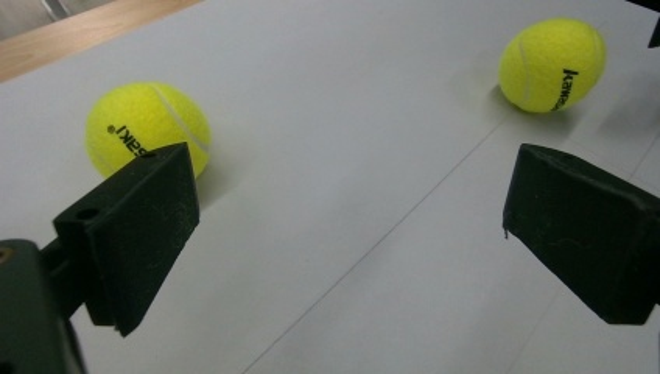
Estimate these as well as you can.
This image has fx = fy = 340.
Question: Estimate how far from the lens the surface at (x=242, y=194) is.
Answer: Approx. 21.9 centimeters

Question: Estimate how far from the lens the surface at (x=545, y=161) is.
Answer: Approx. 7.9 centimeters

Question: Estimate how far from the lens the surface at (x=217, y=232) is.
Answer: Approx. 20.3 centimeters

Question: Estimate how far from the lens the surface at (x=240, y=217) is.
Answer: Approx. 21.0 centimeters

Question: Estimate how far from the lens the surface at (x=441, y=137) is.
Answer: Approx. 25.3 centimeters

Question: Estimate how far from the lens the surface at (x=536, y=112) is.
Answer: Approx. 26.0 centimeters

